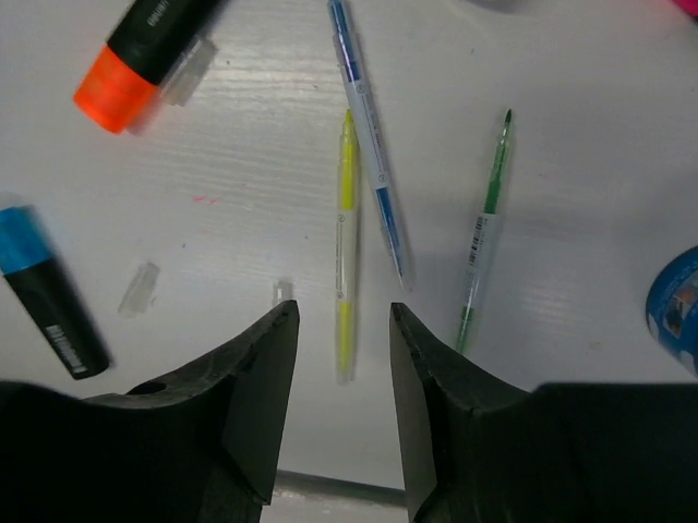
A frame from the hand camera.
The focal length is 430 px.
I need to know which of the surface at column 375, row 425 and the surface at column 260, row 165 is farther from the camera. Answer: The surface at column 375, row 425.
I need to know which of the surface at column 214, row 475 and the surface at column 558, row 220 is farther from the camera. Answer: The surface at column 558, row 220.
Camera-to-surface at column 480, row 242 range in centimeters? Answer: 20.6 centimetres.
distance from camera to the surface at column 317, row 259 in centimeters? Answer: 22.2 centimetres.
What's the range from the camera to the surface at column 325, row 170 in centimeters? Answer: 20.7 centimetres.
